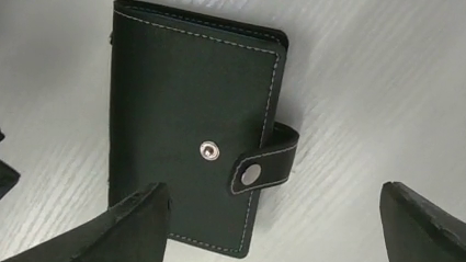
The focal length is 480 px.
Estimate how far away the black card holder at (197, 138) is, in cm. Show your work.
Physical span ≈ 8.4 cm
Opposite edges: (111, 114), (295, 150)
Span in pixels = √((295 − 111)² + (150 − 114)²) = 187 px
Depth = focal length × physical span ÷ span in pixels = 480 × 8.4 ÷ 187 = 21.6 cm
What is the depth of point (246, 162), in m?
0.187
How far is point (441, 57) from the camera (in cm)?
19.2
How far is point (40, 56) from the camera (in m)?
0.222
